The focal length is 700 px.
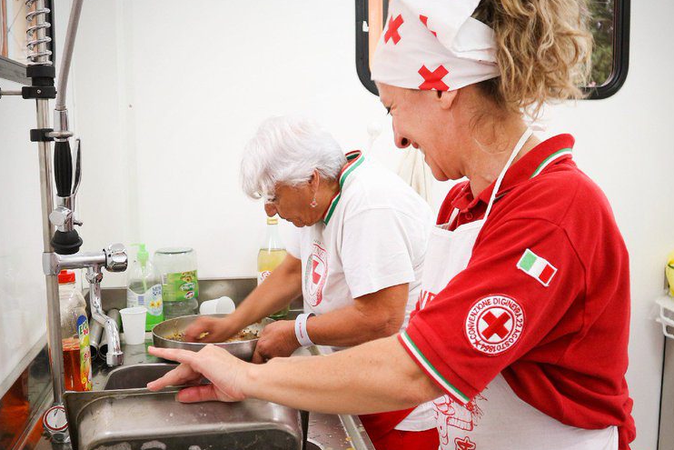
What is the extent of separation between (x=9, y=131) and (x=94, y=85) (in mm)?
1331

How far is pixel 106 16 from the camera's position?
281 centimetres

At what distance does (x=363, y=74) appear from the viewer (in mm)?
3057

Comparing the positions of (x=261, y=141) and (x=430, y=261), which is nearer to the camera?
(x=430, y=261)

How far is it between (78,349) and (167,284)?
3.54 ft

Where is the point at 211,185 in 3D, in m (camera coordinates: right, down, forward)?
(-0.55, -0.17, 2.99)

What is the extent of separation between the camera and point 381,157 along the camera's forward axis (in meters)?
3.14

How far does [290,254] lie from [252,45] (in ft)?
3.59

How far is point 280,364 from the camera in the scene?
47.0 inches

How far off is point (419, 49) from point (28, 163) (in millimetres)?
1083

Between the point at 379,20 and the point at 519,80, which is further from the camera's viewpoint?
the point at 379,20

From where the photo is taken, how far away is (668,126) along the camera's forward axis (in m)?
3.30

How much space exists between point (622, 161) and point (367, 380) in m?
2.59

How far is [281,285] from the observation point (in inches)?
90.2

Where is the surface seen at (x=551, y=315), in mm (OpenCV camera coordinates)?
(316, 135, 1034)

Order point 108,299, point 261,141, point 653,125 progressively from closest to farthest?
point 261,141, point 108,299, point 653,125

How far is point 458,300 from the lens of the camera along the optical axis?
1.02 m

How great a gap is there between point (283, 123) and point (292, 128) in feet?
0.10

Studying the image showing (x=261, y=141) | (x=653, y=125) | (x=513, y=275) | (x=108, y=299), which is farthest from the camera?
(x=653, y=125)

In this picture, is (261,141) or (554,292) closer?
(554,292)

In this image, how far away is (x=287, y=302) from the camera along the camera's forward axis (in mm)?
2304

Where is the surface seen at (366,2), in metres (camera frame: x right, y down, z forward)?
(0.12, -0.95, 3.02)

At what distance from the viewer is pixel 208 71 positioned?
2.95 m
